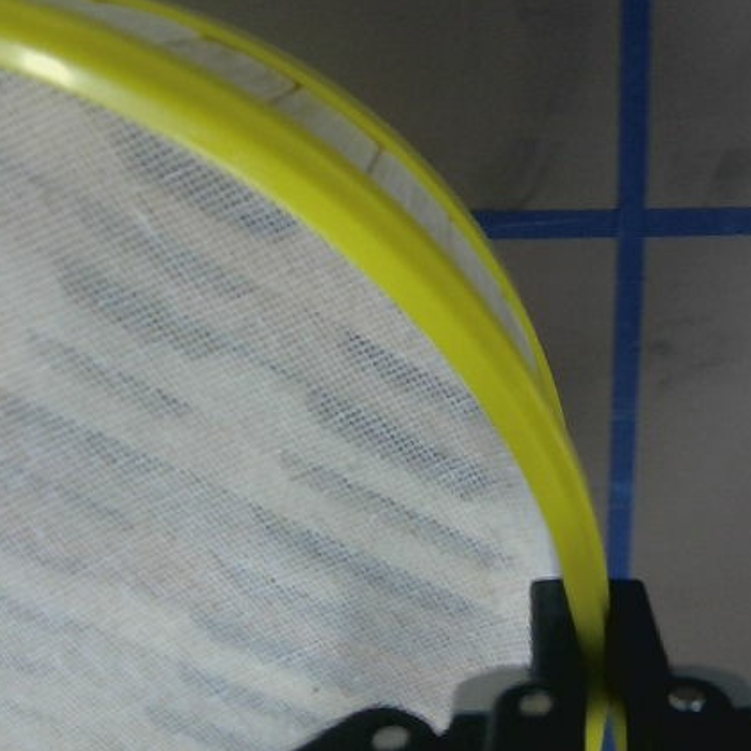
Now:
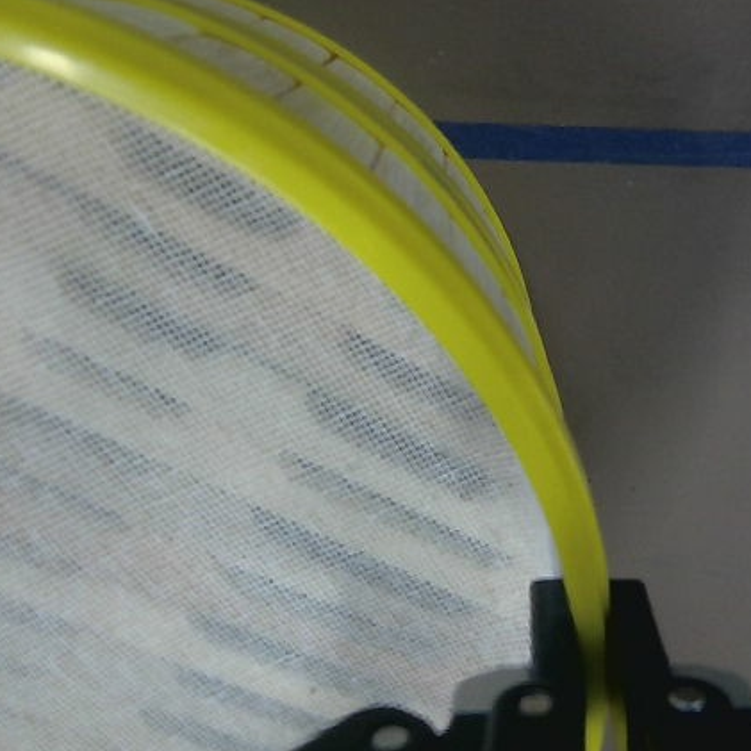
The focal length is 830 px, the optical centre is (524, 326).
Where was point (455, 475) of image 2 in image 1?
moved
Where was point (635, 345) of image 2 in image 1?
hidden
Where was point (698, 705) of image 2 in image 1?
on the gripper
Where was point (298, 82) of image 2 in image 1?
moved
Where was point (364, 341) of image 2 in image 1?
moved
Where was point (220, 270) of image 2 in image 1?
moved
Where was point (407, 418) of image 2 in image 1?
moved
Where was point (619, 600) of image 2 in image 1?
on the gripper
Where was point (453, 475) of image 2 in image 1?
moved
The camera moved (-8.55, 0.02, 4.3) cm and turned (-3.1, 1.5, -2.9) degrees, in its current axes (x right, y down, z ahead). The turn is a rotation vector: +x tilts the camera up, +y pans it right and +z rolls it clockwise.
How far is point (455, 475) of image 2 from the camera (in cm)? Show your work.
Match in image 1: it moved, so can't triangulate
Estimated depth ≈ 16.5 cm
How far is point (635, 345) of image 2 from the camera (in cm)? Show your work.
Match in image 1: hidden, so can't triangulate
Estimated depth ≈ 25.5 cm
